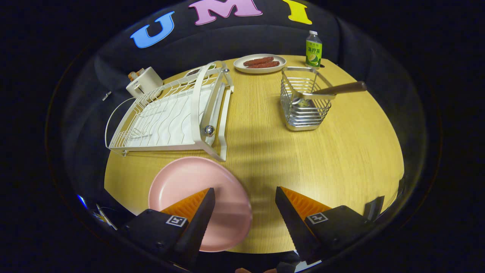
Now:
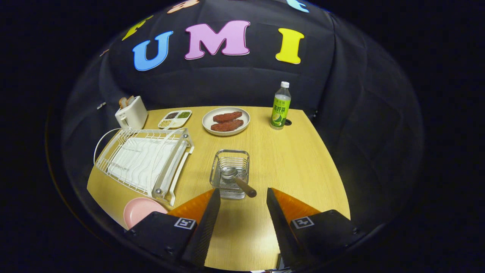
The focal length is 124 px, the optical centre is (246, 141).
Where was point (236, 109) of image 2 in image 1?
[266, 55]
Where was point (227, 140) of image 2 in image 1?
[270, 77]
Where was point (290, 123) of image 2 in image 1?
[323, 66]
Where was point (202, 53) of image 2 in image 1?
[213, 17]
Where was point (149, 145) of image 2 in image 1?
[174, 101]
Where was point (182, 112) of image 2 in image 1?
[204, 67]
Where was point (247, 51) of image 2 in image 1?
[260, 13]
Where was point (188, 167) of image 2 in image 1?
[234, 107]
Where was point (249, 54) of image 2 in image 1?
[263, 15]
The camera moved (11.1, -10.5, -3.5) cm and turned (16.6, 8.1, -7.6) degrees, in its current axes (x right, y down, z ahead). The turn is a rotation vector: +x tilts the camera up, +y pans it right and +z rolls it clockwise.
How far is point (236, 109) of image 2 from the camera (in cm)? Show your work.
In image 1: (266, 55)
Lens distortion: too large to triangulate
Depth: about 55.8 cm
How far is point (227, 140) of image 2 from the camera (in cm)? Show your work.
In image 1: (270, 77)
Lens distortion: too large to triangulate
Depth: about 43.6 cm
